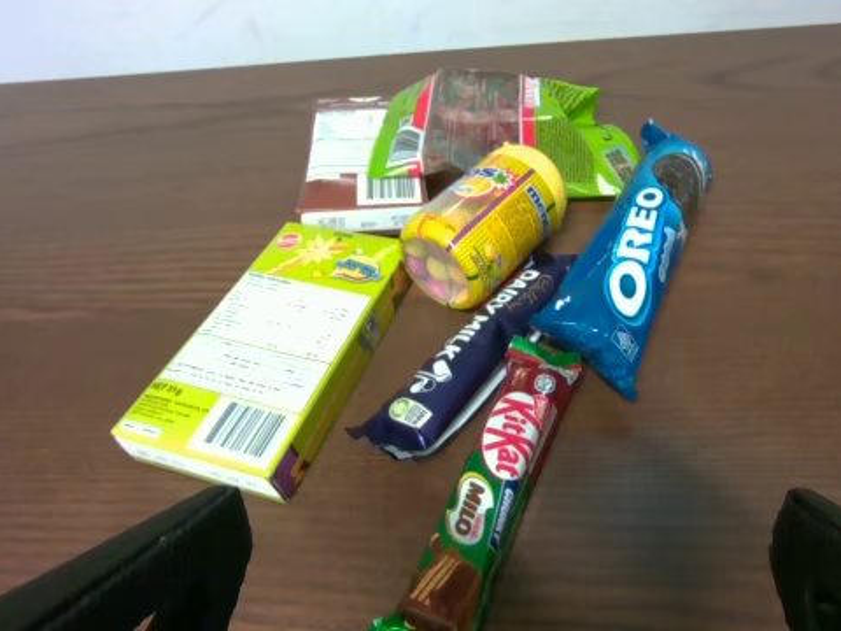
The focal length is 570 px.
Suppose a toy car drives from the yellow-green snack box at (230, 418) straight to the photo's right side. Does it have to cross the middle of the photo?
Yes.

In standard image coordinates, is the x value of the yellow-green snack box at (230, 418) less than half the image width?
Yes.

